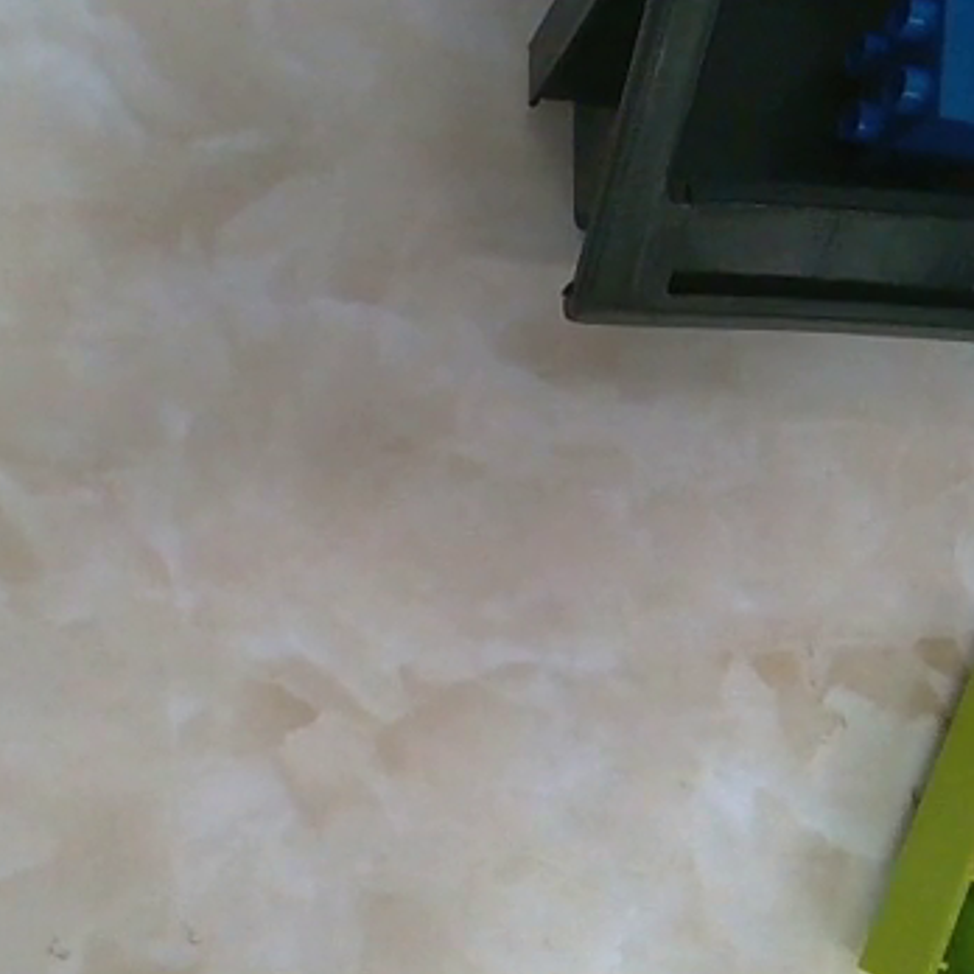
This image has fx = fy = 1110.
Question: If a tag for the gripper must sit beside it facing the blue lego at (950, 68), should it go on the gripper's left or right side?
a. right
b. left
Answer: a. right

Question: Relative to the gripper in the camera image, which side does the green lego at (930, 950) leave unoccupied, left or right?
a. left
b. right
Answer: a. left

